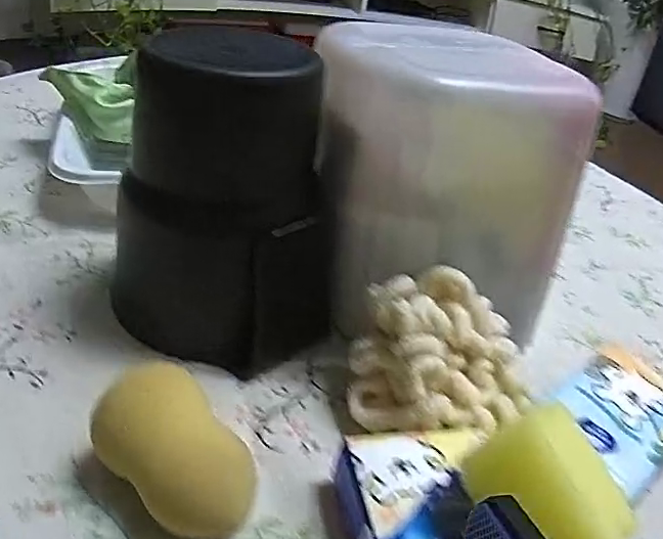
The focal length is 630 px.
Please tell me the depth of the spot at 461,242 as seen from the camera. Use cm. Around 23.7 centimetres.
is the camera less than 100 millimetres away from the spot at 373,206 No.
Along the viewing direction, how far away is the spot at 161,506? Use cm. Around 16.5 centimetres.
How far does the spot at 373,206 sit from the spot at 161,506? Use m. Around 0.129 metres.
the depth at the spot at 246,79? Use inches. Around 7.7 inches.
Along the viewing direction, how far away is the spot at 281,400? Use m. Around 0.234 metres.
